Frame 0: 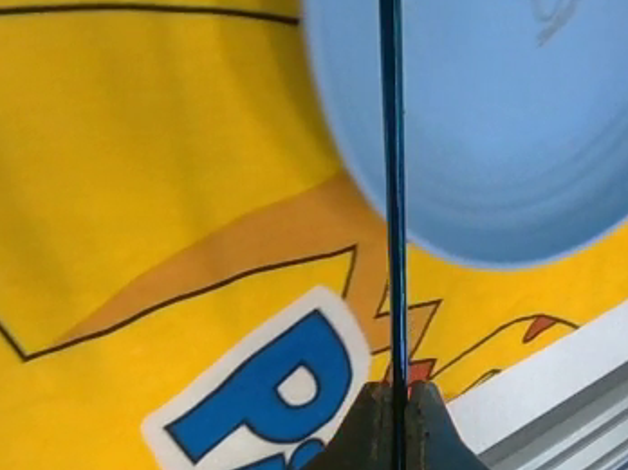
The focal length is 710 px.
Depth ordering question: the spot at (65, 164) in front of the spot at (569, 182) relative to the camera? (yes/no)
yes

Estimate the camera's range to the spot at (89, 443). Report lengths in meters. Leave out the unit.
0.217

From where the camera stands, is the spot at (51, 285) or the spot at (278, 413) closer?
spot at (51, 285)

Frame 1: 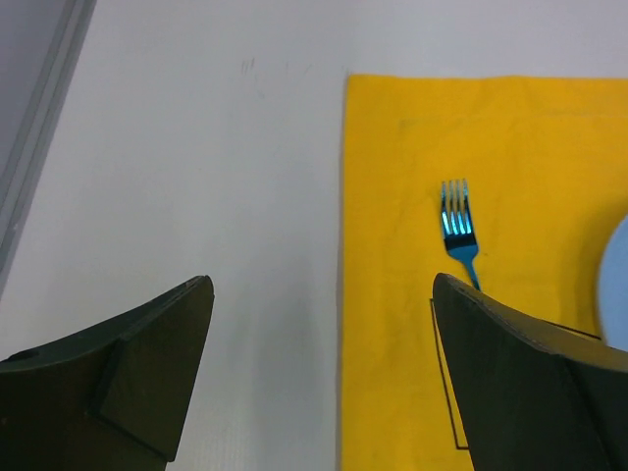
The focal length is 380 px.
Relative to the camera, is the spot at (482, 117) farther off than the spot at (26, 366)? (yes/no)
yes

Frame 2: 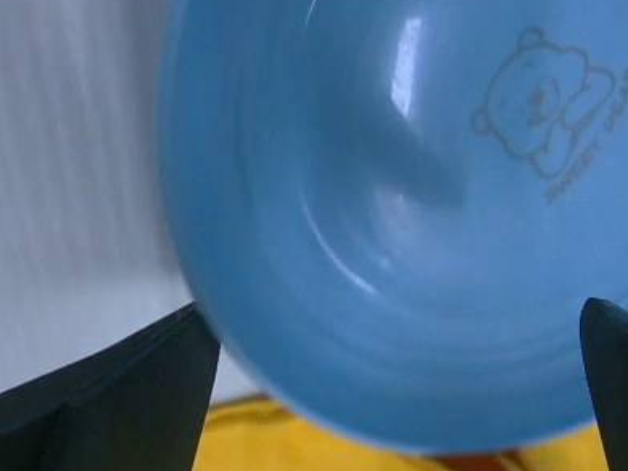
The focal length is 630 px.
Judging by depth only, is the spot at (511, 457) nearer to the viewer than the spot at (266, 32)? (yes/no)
no

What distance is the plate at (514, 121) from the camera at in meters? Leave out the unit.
0.159

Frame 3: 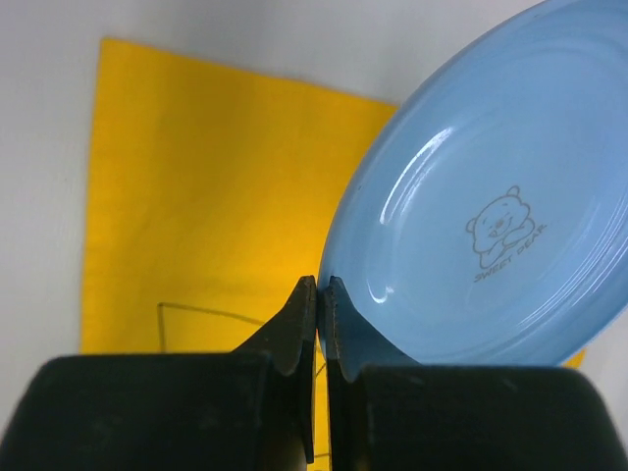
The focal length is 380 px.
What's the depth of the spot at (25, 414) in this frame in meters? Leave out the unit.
0.032

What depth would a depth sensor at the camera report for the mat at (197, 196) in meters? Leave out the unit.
0.315

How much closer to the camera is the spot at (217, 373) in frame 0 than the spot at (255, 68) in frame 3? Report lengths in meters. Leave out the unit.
0.072

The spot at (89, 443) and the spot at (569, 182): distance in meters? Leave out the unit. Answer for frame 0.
0.192

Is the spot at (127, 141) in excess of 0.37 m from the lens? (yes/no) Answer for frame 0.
no

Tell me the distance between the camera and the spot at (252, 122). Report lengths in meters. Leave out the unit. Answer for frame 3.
0.311

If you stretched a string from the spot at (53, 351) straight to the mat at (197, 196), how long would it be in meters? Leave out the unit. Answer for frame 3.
0.180

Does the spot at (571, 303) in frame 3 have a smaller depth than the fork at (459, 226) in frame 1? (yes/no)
yes

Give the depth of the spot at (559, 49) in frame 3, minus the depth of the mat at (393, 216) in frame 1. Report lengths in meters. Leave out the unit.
-0.147

